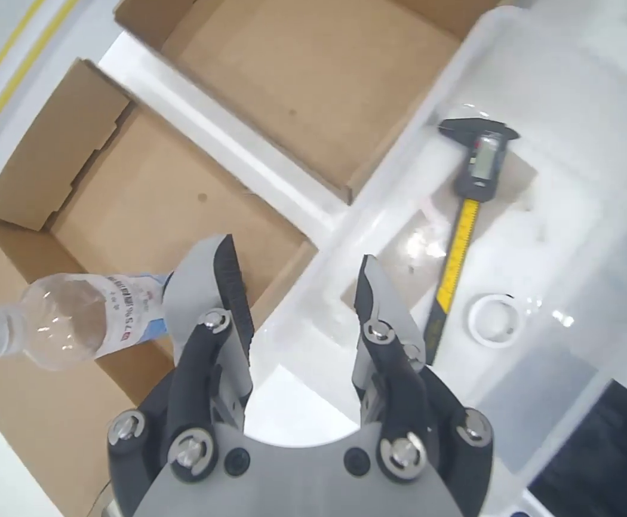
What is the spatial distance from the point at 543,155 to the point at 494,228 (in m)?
0.084

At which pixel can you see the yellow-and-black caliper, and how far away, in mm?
[467,212], 266 mm

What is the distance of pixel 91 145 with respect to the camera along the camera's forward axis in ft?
1.041

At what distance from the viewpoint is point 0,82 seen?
1421 millimetres

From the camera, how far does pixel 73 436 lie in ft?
0.920

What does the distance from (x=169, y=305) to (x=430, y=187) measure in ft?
0.851

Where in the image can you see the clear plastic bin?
(428, 105)

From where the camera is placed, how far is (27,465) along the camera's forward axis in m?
0.325

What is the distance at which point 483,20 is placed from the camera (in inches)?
7.45

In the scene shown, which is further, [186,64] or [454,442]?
[186,64]

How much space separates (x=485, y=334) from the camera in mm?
269

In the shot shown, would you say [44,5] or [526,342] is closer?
[526,342]

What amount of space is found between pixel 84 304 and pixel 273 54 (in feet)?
1.015

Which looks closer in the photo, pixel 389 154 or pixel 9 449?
pixel 389 154

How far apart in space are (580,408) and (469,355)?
0.099 m

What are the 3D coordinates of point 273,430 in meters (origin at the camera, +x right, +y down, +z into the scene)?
(-0.042, 0.179, 0.290)

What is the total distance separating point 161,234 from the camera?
317 millimetres

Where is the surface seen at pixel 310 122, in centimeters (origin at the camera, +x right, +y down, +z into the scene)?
(-0.3, -14.4, 30.0)

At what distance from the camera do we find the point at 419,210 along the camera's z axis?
28.2 cm
